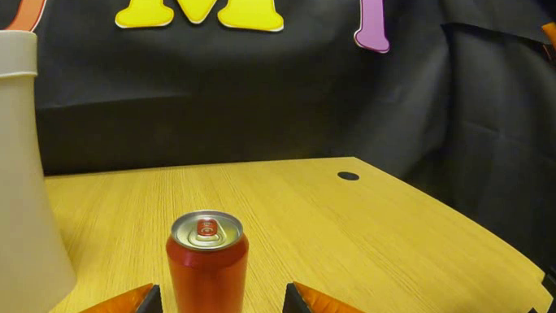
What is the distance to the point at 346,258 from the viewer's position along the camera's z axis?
11.47 inches

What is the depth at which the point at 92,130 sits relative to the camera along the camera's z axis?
410 millimetres

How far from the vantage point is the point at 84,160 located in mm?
430

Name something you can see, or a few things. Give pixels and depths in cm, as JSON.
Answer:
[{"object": "wooden desk", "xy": [361, 245], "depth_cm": 32.1}, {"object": "red pop can", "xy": [207, 271], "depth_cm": 14.9}]

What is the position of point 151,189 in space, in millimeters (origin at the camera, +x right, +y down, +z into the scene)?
(-224, 65, 420)

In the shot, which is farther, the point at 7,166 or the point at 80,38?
the point at 80,38

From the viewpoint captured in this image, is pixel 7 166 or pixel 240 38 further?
pixel 240 38

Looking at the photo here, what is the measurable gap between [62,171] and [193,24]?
446 mm

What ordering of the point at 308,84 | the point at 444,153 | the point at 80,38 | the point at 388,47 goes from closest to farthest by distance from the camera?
the point at 80,38, the point at 308,84, the point at 388,47, the point at 444,153

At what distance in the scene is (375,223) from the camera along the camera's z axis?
0.380m

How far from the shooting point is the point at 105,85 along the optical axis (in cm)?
39.1

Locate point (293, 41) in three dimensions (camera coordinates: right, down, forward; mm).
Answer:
(43, -284, 519)

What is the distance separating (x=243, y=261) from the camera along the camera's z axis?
167 mm

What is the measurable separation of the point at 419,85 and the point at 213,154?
0.662 m

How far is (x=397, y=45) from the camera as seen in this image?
2.127 ft

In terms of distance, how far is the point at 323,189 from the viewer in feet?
1.593

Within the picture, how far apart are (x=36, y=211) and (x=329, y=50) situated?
62.7 cm

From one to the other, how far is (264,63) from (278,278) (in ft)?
1.483
